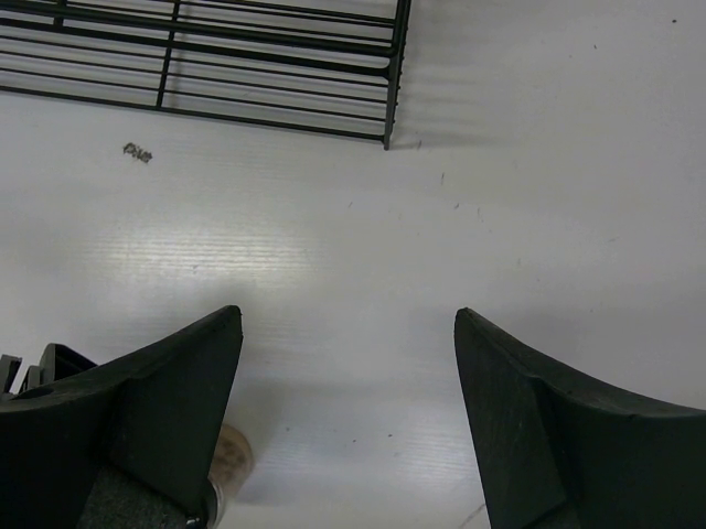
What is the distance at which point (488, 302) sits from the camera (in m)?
0.389

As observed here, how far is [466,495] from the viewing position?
38.4 centimetres

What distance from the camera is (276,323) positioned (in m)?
0.394

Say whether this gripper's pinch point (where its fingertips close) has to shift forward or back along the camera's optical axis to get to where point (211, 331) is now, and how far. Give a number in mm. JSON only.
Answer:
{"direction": "back", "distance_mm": 29}

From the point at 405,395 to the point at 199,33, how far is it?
0.384m

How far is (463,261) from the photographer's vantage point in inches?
15.38

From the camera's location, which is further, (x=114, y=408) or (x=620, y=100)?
(x=620, y=100)

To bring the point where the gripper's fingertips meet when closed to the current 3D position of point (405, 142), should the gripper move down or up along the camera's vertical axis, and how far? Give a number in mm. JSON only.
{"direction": "up", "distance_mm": 127}

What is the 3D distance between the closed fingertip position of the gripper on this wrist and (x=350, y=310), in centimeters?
24.4

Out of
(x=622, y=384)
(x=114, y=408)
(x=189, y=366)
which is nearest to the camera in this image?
(x=114, y=408)

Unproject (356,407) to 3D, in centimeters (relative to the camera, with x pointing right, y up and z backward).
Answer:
(-0.5, -13.1, -38.9)

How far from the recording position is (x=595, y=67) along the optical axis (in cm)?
39.3

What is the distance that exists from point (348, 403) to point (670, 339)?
0.295 meters

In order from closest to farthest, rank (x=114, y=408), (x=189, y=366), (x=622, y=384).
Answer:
(x=114, y=408)
(x=189, y=366)
(x=622, y=384)

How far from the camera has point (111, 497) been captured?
2.96 inches

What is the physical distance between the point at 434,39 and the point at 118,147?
12.26 inches

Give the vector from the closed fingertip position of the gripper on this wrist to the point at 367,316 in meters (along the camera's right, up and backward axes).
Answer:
(0.010, -0.031, -0.242)

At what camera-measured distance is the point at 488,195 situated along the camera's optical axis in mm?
392

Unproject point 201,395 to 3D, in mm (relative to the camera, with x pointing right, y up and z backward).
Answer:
(-42, -35, -113)

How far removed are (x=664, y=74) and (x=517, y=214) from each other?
187 mm

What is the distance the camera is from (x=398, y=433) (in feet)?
1.272

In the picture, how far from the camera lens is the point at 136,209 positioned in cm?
40.1

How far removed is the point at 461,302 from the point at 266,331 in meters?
0.178

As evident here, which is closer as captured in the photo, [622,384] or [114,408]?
[114,408]

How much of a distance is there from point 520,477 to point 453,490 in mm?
344

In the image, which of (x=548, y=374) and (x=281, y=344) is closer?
(x=548, y=374)

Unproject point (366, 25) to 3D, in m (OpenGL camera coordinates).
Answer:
(0.004, 0.218, -0.398)
